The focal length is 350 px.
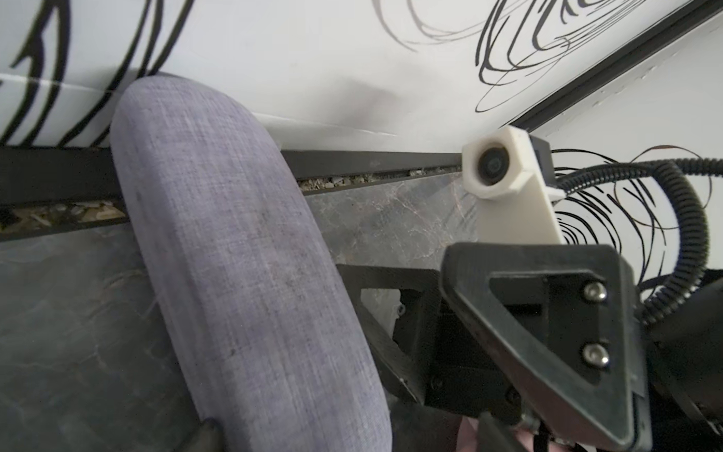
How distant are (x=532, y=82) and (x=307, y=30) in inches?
15.93

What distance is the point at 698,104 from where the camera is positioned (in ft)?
1.74

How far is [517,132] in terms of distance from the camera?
0.19 m

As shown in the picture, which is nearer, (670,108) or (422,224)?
(422,224)

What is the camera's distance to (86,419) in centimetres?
8.9

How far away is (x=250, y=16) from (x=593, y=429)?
0.612ft

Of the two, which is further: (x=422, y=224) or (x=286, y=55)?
(x=422, y=224)

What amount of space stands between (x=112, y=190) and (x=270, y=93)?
0.298 feet

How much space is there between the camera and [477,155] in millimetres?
202

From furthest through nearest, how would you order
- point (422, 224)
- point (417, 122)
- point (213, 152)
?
point (417, 122), point (422, 224), point (213, 152)

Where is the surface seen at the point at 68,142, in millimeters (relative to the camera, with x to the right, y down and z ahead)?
(-118, -31, 137)

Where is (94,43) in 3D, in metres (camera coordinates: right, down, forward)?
(-0.091, -0.058, 0.117)

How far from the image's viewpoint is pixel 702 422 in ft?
0.46

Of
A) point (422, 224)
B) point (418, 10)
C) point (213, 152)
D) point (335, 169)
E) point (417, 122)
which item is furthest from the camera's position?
point (417, 122)

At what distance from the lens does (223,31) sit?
14.3 cm

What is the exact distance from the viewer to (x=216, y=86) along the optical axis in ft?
0.54

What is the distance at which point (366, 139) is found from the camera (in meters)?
0.32

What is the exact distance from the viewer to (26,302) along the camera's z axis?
0.09 m

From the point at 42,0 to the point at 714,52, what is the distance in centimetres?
74.4

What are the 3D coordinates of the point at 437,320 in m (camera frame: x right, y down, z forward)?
(0.040, 0.046, 0.183)

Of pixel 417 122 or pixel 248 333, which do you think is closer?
pixel 248 333

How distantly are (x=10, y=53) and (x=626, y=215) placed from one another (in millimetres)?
730
